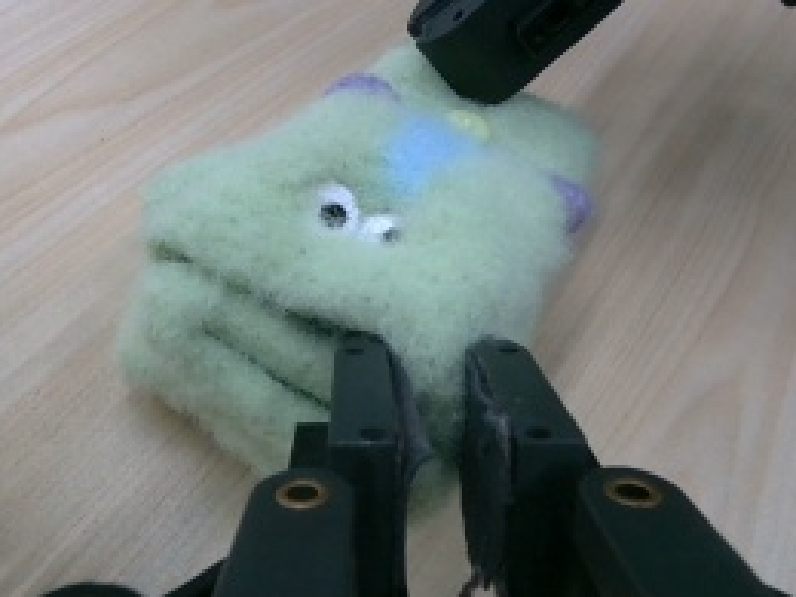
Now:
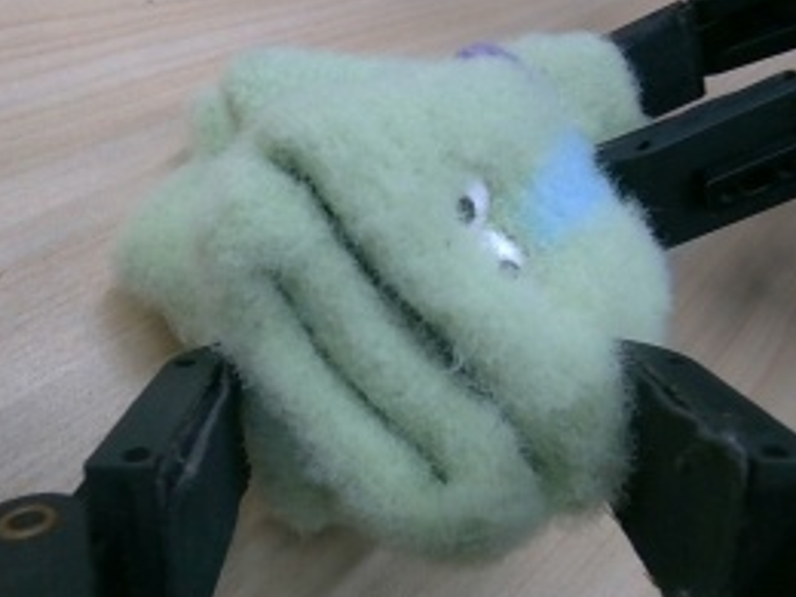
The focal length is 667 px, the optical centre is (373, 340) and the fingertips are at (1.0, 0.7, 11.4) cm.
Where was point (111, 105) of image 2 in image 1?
[91, 232]
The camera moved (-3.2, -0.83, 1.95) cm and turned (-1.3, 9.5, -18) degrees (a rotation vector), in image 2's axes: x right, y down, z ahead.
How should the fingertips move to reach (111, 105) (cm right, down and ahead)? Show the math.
Match in image 1: (91, 232)
Lens distortion: small
With the camera's turn undone = (91, 232) rotated by (1.3, -9.5, 18) degrees = (5, 99)
Shift in x = 5 - 111 = -106 px
Pixels from centre = 5 - 373 = -368 px
Depth = (focal length × move right - pixels from centre × move ahead) / shift = (667 × (-3.2) - (-368) × 1.95) / (-106) = (-2134.4 - (-717.6)) / (-106) = -1416.8 / (-106) = 13.4 cm
Right of the camera = (x - centre x) × depth / focal length = (111 - 373) × 13.4 / 667 = -5.3 cm
Down from the camera = (y - centre y) × depth / focal length = (105 - 340) × 13.4 / 667 = -4.7 cm
From the fingertips = (right, down, depth) - fingertips = (-5.3, -4.7, 13.4) - (1.0, 0.7, 11.4) = (-6.3, -5.4, 2.0) cm
Would closing now pinch that exact spot? no
